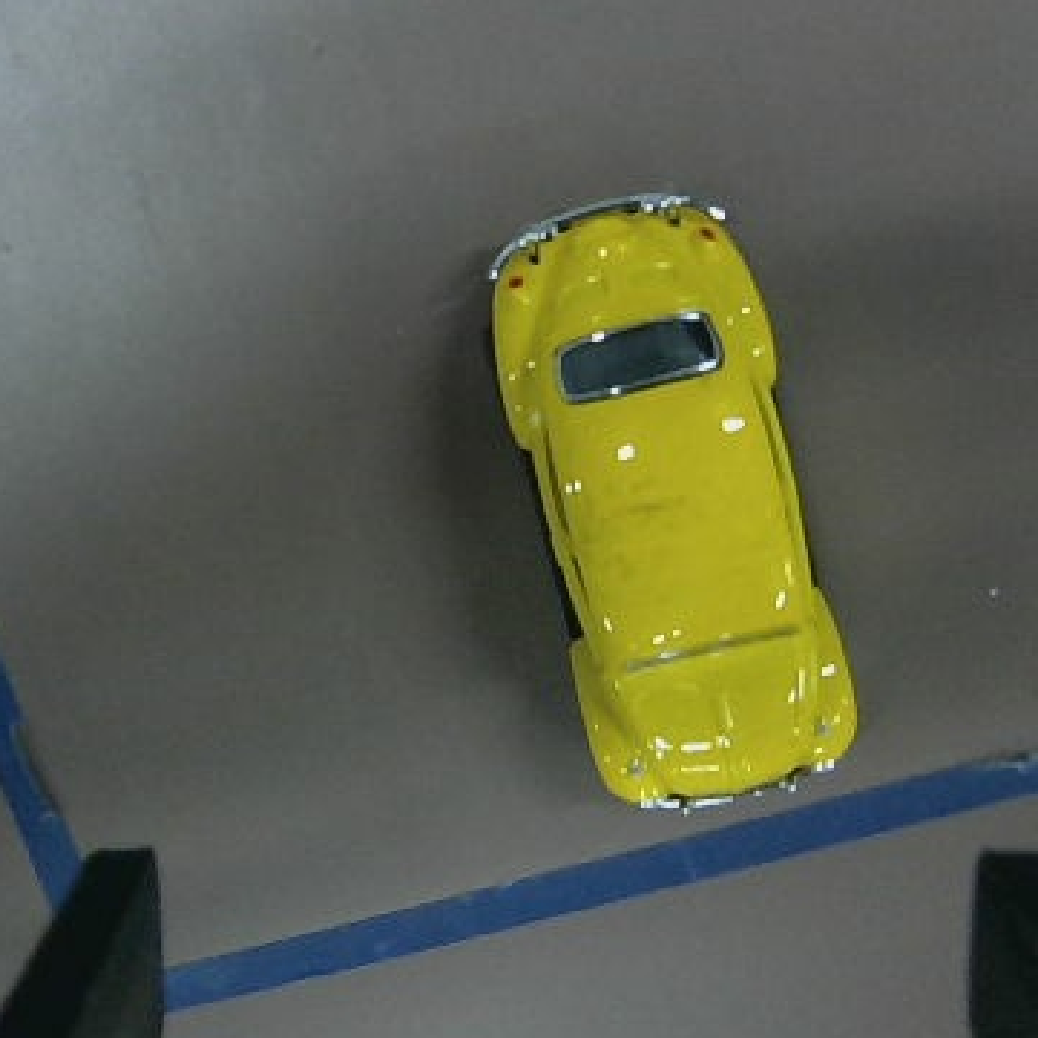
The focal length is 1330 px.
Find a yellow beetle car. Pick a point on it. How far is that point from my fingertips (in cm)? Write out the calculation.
Where the fingertips would meet: at (554, 886), depth ≈ 16.0 cm
Yellow beetle car: at (631, 323), depth ≈ 21.5 cm
Forward = object depth − fingertip depth = 21.5 − 16.0 = 5.5 cm
Right of the fingertips ≈ 1.7 cm
Down from the fingertips ≈ -7.1 cm
Total distance = √(forward² + right² + down²) = √(5.5² + 1.7² + (-7.1)²) = 9.1 cm
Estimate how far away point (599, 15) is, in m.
0.232
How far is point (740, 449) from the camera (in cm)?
21.3
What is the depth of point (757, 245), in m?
0.239
